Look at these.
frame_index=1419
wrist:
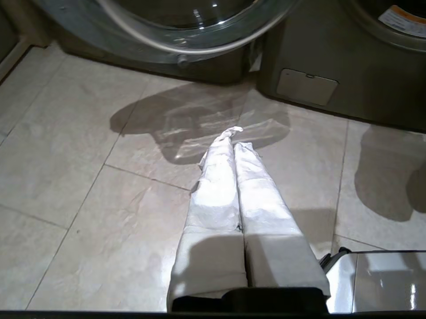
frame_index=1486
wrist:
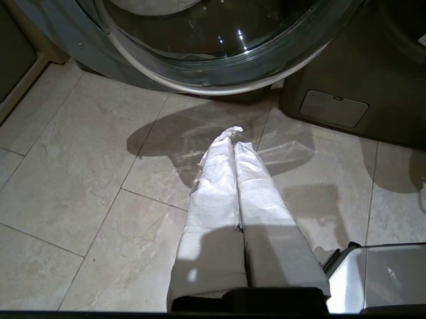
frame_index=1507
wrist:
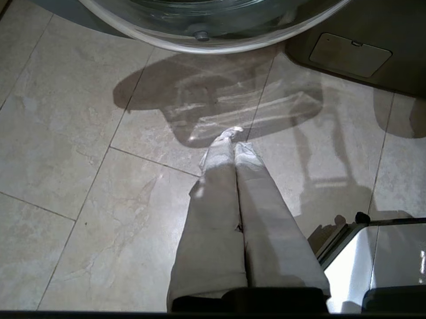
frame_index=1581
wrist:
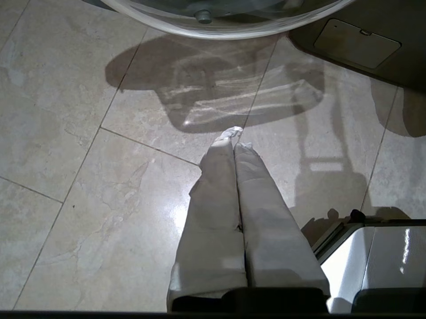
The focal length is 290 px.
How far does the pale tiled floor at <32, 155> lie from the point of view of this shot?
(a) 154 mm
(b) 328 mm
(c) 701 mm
(c)

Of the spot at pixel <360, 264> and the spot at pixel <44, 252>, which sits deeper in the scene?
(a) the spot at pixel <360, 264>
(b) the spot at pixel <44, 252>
(b)

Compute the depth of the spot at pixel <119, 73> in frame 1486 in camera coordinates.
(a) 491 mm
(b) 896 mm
(a)

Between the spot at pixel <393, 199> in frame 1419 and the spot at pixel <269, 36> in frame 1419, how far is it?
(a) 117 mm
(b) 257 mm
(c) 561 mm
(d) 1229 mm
(c)

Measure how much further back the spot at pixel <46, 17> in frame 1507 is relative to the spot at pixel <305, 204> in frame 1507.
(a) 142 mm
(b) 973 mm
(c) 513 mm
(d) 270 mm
(a)

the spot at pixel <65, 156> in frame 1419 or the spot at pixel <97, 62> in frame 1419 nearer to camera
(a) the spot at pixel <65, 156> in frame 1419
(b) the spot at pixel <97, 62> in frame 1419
(a)

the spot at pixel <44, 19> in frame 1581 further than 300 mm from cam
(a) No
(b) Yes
(b)

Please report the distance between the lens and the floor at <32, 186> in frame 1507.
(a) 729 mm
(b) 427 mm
(a)

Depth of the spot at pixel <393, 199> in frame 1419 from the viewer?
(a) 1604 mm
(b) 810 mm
(b)

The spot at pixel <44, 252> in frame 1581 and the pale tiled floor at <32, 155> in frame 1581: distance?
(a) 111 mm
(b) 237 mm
(b)

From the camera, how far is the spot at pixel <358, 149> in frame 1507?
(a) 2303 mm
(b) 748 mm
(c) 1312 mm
(b)

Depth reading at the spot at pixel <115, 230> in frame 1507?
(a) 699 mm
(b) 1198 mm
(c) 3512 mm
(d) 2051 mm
(a)

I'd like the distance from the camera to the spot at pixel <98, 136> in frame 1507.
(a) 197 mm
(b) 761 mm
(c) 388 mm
(b)

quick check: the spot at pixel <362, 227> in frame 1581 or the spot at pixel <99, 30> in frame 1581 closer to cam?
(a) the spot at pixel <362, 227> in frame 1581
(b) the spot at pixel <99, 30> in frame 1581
(a)

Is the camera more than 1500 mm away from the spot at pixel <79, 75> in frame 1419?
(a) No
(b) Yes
(a)

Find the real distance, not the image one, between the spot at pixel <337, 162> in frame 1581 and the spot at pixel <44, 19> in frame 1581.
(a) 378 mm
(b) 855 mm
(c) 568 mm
(b)

